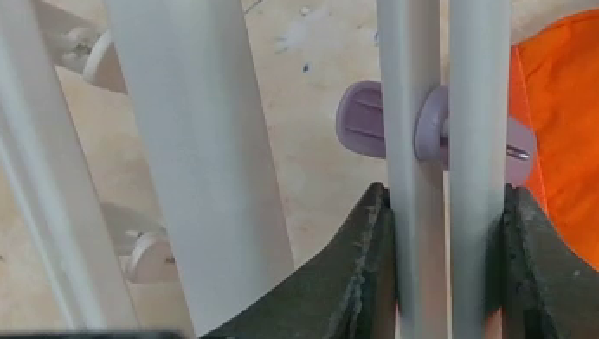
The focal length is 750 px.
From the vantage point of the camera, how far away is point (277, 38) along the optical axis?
0.339 m

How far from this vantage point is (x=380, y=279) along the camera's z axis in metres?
0.107

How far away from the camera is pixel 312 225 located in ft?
1.092

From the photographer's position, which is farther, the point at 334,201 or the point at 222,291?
the point at 334,201

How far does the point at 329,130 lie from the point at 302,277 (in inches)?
9.16

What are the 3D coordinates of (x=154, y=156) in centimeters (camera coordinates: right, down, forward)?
(-2.6, -0.3, 14.7)

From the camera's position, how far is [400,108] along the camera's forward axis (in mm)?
118

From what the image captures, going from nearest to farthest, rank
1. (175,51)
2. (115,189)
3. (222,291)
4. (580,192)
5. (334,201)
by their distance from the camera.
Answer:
(175,51), (222,291), (580,192), (334,201), (115,189)

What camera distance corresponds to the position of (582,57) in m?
0.288

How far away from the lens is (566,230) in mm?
288

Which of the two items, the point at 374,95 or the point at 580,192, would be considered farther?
the point at 580,192

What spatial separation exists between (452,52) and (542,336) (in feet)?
0.138

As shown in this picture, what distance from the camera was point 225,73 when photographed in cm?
13.7

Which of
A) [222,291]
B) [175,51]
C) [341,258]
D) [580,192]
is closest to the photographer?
[341,258]

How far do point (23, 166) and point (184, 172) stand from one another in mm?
46

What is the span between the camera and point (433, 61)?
116 mm

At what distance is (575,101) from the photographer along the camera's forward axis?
0.955 ft

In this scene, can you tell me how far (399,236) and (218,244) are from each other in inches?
1.60

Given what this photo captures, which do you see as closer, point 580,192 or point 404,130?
point 404,130

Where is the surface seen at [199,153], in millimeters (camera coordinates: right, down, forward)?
(-17, -3, 143)

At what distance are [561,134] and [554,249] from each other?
0.202m

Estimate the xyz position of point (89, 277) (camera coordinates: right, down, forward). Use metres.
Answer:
(-0.047, 0.024, 0.186)

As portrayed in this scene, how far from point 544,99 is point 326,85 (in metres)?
0.095
